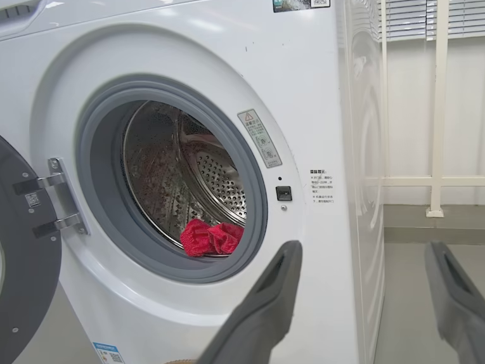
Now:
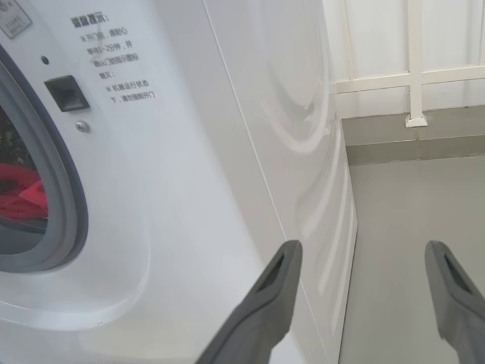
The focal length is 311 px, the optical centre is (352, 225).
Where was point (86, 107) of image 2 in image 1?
[290, 200]
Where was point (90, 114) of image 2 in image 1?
[291, 203]
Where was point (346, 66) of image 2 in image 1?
[383, 167]
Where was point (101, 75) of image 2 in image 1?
[313, 191]
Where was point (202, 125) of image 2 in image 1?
[348, 215]
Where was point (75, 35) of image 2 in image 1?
[309, 176]
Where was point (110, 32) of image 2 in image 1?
[325, 177]
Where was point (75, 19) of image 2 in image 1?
[312, 170]
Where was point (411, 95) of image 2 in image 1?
[432, 193]
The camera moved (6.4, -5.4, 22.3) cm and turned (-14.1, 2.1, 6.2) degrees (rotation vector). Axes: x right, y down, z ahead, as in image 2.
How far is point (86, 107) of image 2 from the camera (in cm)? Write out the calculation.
Match in image 1: (290, 200)
Lens distortion: too large to triangulate
Depth ≈ 20.5 cm
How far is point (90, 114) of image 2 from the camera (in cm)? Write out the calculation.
Match in image 1: (291, 203)
Lens distortion: too large to triangulate
Depth ≈ 20.9 cm
